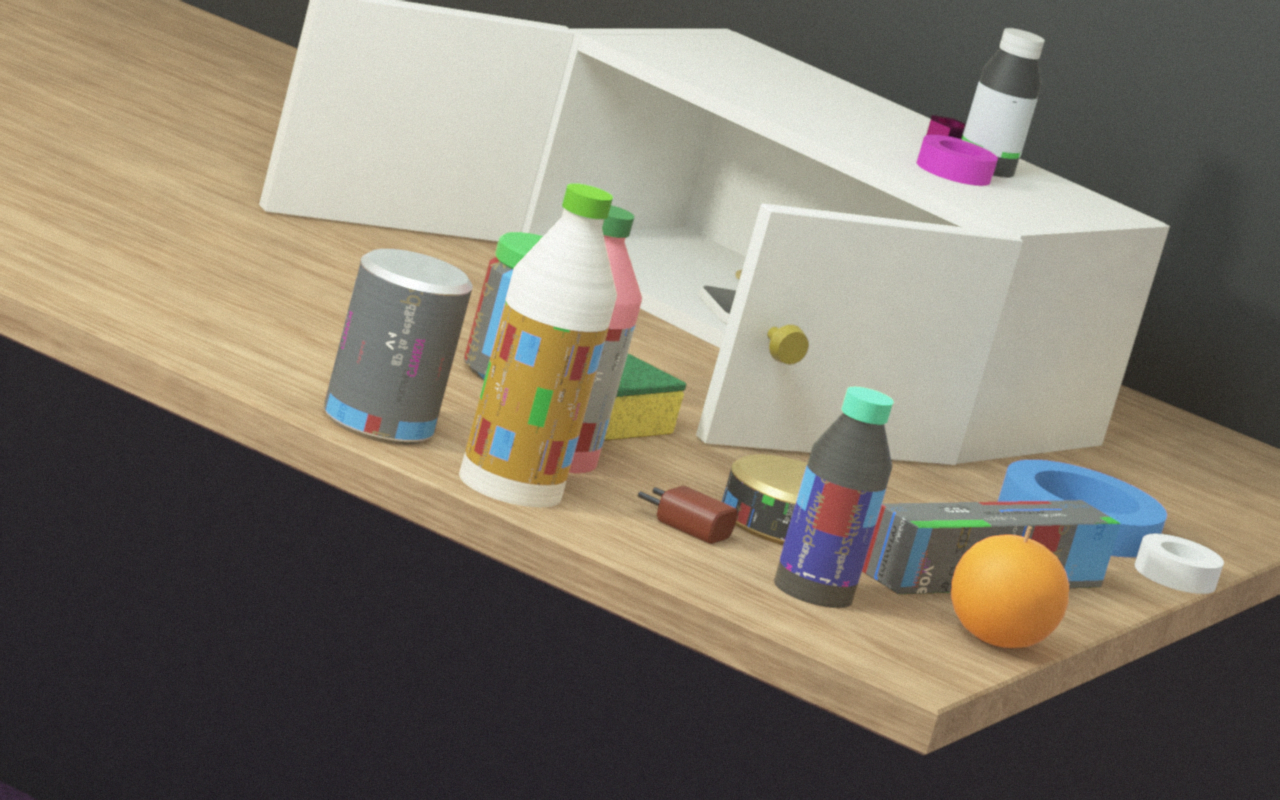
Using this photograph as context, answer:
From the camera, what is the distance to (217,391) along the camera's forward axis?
298.9 cm

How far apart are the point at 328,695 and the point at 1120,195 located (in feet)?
2.857

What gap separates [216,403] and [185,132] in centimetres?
61.5

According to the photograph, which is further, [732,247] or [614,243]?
[732,247]

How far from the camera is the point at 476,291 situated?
132.24 inches

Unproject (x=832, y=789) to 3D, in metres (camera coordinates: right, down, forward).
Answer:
(0.157, 0.317, 3.757)

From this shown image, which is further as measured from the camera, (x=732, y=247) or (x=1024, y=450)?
(x=732, y=247)

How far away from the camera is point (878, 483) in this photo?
9.430 feet

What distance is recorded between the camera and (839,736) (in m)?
3.747

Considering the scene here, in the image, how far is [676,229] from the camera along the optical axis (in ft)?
11.909

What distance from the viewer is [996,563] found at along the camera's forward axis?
2.878 metres

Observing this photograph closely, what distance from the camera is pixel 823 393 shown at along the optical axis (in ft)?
10.414

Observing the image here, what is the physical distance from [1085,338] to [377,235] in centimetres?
53.1

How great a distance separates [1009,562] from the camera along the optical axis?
287.7 cm

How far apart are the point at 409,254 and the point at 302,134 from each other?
1.387ft

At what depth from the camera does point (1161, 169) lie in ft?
11.631

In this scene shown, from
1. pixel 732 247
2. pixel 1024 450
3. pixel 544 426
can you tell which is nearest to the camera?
pixel 544 426

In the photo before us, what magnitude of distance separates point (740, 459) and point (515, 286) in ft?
0.709

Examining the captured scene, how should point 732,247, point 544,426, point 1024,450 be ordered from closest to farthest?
1. point 544,426
2. point 1024,450
3. point 732,247

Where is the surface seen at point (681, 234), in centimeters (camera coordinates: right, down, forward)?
(3.3, -13.0, 361.9)

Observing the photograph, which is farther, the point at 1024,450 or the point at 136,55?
the point at 136,55

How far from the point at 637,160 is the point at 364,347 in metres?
0.651

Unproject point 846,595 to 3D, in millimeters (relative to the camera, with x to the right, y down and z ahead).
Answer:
(129, 123, 2897)
